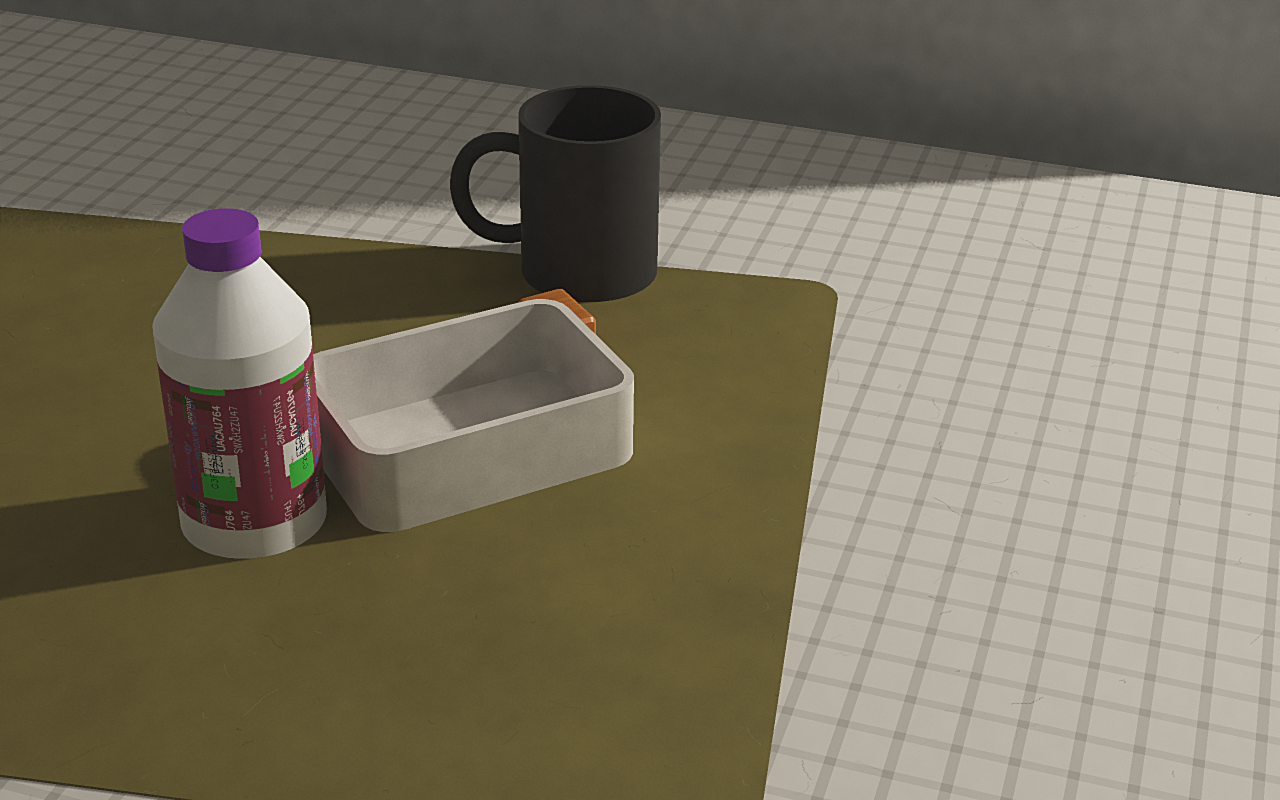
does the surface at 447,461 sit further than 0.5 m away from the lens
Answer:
yes
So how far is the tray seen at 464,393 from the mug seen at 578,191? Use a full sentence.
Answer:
A straight line from the tray seen at 464,393 to the mug seen at 578,191 would be 0.126 m long.
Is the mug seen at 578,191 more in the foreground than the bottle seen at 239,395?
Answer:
no
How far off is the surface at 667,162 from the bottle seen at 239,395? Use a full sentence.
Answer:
In the real scene, the bottle seen at 239,395 and the surface at 667,162 are separated by 0.444 m, point to point.
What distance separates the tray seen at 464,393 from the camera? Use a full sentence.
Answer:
From where the picture was taken, the tray seen at 464,393 is about 0.915 m away.
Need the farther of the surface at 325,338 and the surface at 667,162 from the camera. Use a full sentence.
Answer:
Of the surface at 325,338 and the surface at 667,162, the camera is farther from the surface at 667,162.
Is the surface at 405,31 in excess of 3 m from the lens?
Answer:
no
